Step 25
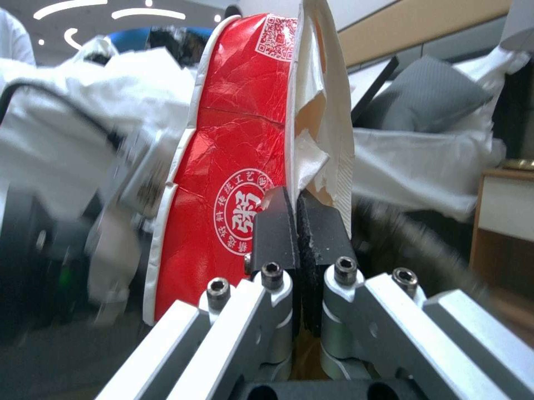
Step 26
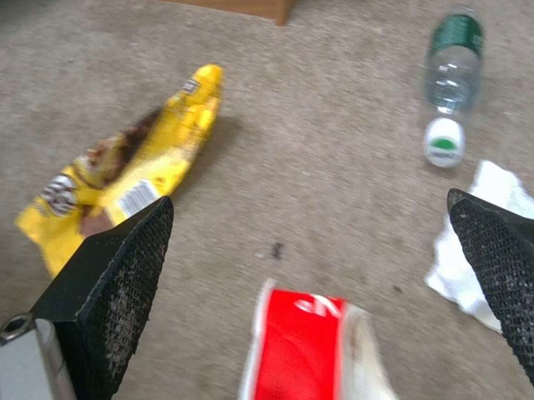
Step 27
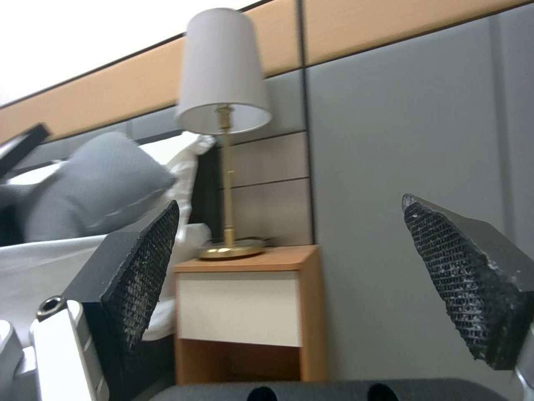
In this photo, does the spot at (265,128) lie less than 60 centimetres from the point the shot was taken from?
no

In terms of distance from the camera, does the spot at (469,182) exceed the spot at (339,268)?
no

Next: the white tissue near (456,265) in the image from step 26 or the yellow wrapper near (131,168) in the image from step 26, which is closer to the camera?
the white tissue

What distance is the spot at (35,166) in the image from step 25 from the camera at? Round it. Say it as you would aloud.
forty-one centimetres

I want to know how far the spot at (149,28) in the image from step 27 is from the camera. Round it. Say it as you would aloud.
one hundred twenty-three centimetres

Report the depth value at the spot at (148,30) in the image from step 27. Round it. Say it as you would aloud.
one hundred twenty-three centimetres

